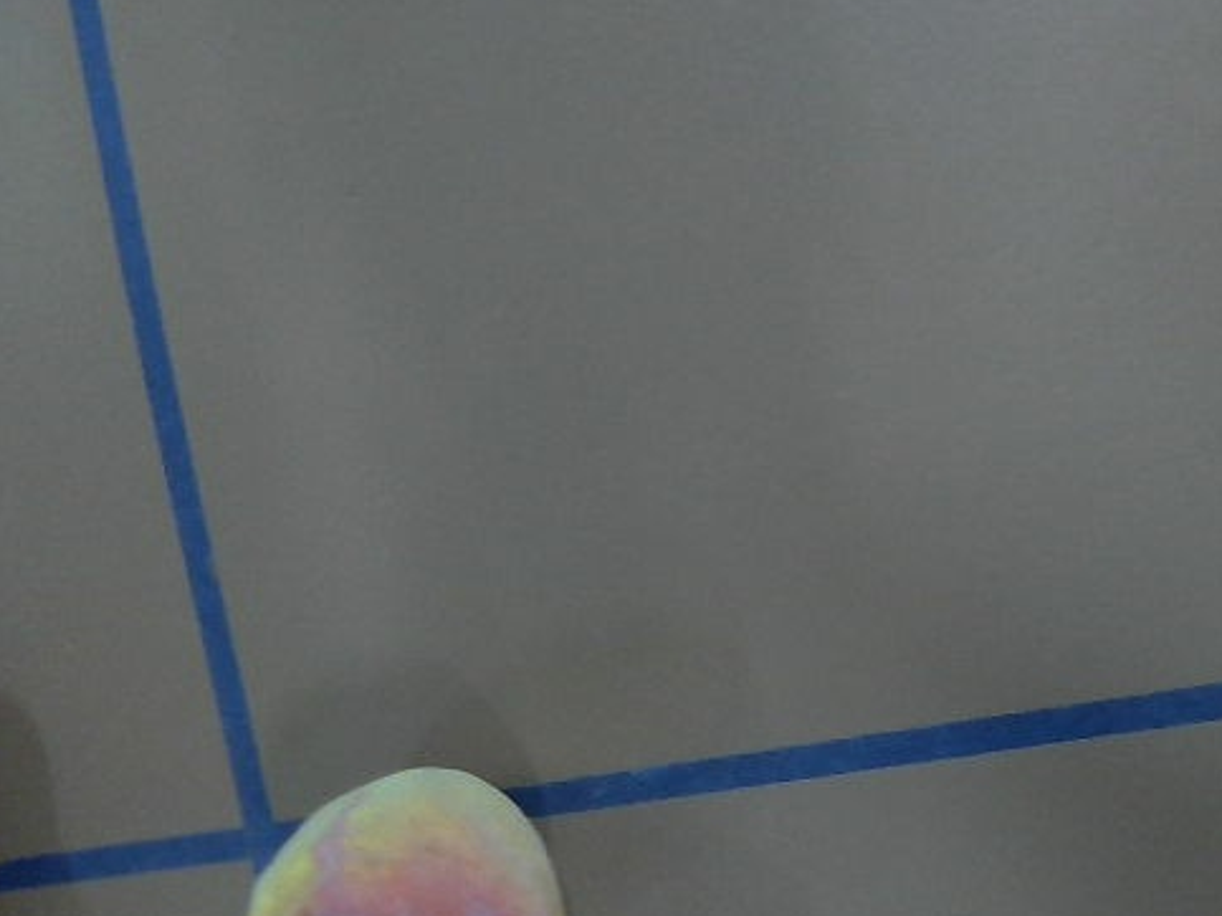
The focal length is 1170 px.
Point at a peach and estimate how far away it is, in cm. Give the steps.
Location: (413, 884)
Opposite edges: (256, 880), (555, 880)
Span in pixels = 555 - 256 = 299 px
Physical span ≈ 7.5 cm
Depth = focal length · physical span / span in pixels = 1170 · 7.5 / 299 = 29.3 cm
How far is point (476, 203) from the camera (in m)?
0.344
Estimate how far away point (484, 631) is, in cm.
34.7
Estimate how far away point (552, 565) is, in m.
0.343
